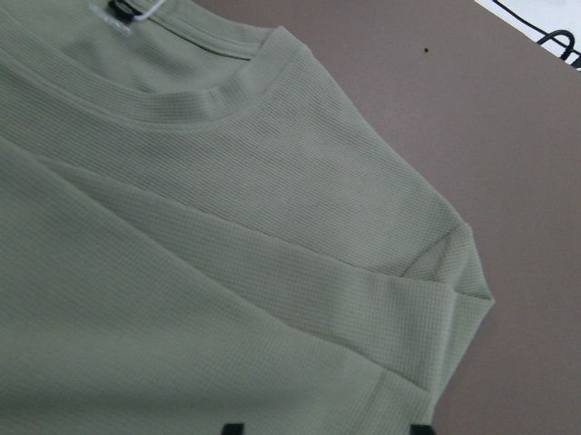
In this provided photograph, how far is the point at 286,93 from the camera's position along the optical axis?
25.9cm

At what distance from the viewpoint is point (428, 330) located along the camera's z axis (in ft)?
0.798

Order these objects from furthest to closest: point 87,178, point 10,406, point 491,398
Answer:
point 491,398 > point 87,178 > point 10,406

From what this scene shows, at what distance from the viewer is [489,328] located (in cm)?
26.0

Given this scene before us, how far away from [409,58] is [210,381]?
0.254 meters

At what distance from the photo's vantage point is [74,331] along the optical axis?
0.182 metres

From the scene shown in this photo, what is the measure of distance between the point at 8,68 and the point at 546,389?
35.4 centimetres

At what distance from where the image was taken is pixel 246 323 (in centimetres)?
20.9

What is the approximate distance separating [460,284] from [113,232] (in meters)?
0.202

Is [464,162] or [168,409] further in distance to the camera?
[464,162]

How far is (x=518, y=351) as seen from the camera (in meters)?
0.262

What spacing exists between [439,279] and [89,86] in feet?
0.739

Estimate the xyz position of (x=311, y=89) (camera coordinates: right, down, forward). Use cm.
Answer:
(1.3, -8.1, 26.6)

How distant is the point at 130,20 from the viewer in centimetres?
23.8

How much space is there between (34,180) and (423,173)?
0.224 metres

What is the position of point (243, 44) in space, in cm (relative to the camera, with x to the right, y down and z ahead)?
(-3.0, -10.6, 25.9)

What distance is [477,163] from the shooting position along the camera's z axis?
0.977 feet

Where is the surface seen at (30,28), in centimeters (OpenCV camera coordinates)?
(-13.6, -9.8, 21.7)

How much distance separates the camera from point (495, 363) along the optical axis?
253 mm

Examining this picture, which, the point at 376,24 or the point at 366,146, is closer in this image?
the point at 366,146

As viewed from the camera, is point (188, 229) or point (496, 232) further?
point (496, 232)

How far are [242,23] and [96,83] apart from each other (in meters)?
0.099

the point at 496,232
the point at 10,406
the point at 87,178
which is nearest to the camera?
the point at 10,406
